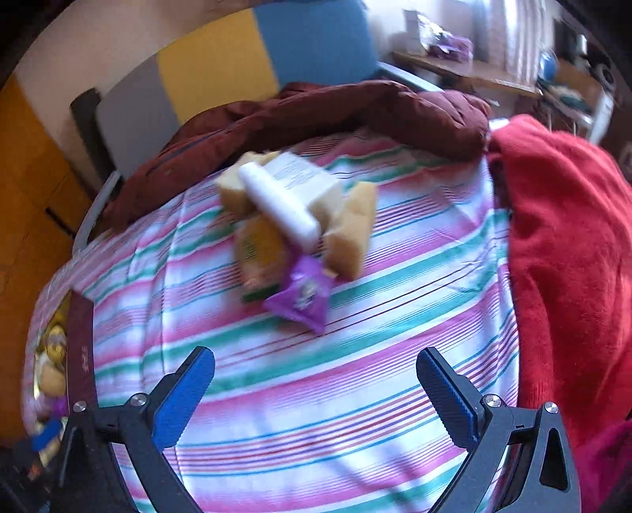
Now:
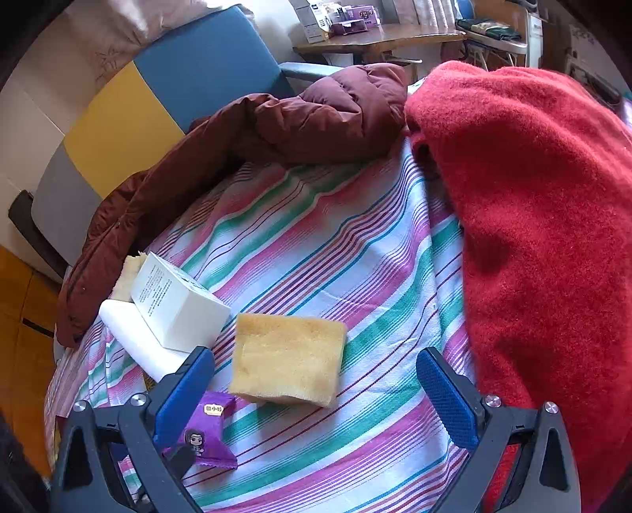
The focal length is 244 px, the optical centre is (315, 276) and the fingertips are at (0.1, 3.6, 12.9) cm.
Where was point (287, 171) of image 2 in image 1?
[398, 145]
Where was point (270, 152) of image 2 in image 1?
[393, 127]
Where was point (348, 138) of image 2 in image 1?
[454, 139]
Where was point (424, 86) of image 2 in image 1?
[509, 126]
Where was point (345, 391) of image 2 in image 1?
[431, 283]
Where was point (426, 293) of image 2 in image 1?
[489, 235]
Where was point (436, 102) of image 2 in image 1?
[515, 137]
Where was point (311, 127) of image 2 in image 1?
[437, 122]
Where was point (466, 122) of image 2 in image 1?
[529, 155]
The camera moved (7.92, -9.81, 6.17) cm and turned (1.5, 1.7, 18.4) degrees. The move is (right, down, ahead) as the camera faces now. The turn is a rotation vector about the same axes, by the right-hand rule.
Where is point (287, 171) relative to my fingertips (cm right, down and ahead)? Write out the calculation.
Match in image 1: (398, 145)
Lens distortion: too large to triangulate
Estimated depth ≈ 25.9 cm
Right of the camera ≈ -3.1 cm
Down from the camera ≈ -12.0 cm
From the fingertips = (right, down, depth) - fingertips = (-3.1, -12.0, 25.9) - (0.1, 3.6, 12.9) = (-3.2, -15.6, 13.0) cm
Is that point where the fingertips would close? no
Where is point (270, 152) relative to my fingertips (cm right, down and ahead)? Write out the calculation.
Match in image 1: (393, 127)
Lens distortion: too large to triangulate
Estimated depth ≈ 24.6 cm
Right of the camera ≈ -5.0 cm
Down from the camera ≈ -14.0 cm
From the fingertips = (right, down, depth) - fingertips = (-5.0, -14.0, 24.6) - (0.1, 3.6, 12.9) = (-5.1, -17.6, 11.7) cm
Is that point where the fingertips would close? no
